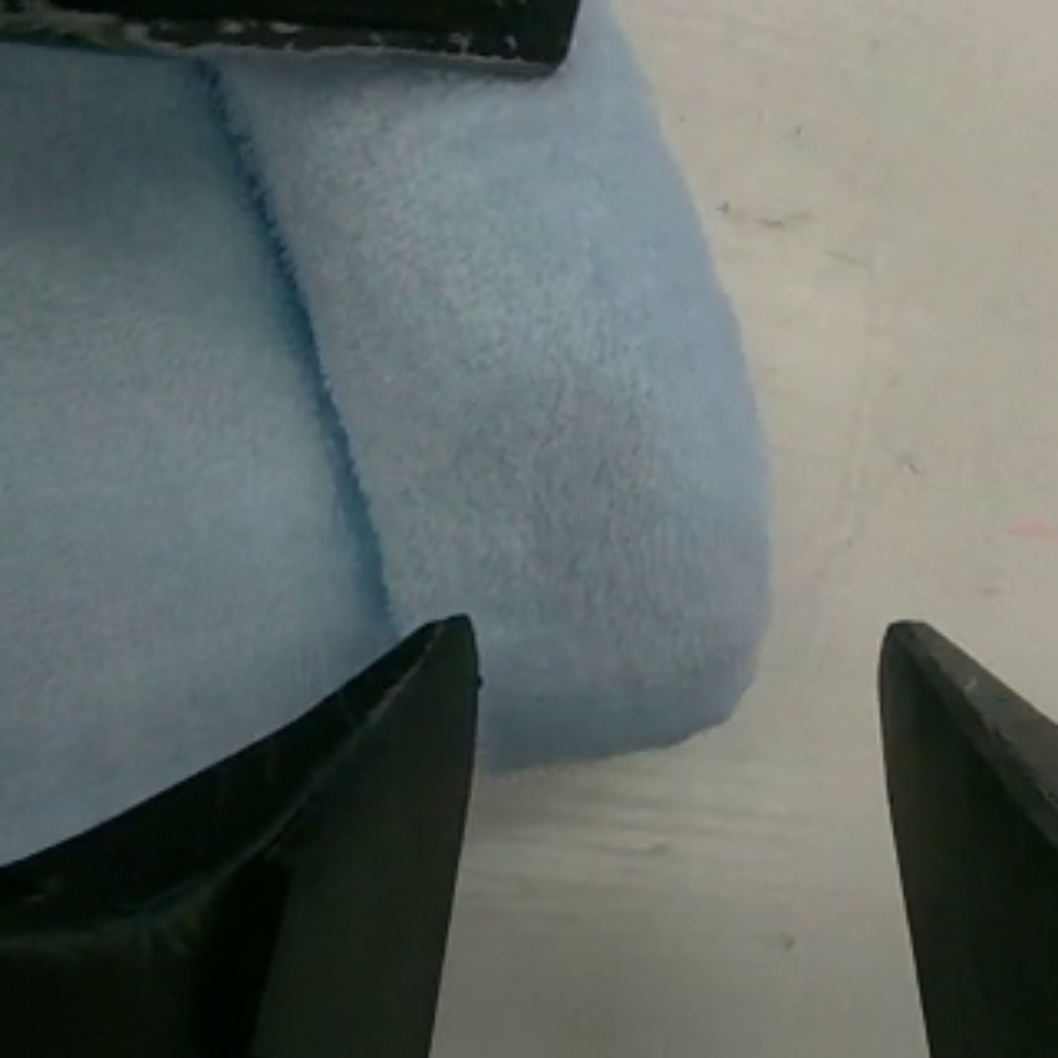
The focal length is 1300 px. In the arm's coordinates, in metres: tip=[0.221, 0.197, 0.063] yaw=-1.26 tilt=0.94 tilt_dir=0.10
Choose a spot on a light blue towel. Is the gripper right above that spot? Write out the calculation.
Light blue towel: pixel (74, 397)
Going straight down, the gripper lands at: (638, 643)
Offset right in the image ≈ -0.070 m
Offset up in the image ≈ 0.032 m
Image right, in the arm's axes = (cos(yaw), sin(yaw)) = (cos(-1.26), sin(-1.26)) = (0.306, -0.952)
Image up, in the arm's axes = (-sin(yaw), cos(yaw)) = (0.952, 0.306)
Move = offset right × image right + offset up × image up = -0.070 × (0.306, -0.952) + 0.032 × (0.952, 0.306) = (0.009, 0.076) m
Target = tip + move = (0.221, 0.197) + (0.009, 0.076) = (0.230, 0.273) m
Length of the move = √(0.009² + 0.076²) = 0.077 m
Lined up (within 0.02 m)? 0.077 ≥ 0.02, so no
